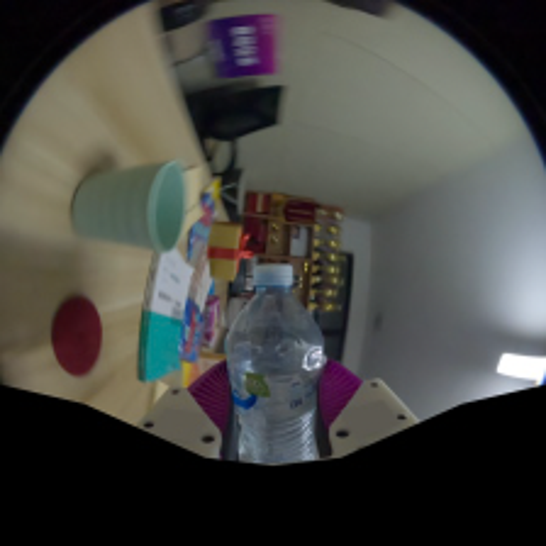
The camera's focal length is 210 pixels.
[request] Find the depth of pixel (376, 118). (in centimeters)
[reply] about 130.7 cm
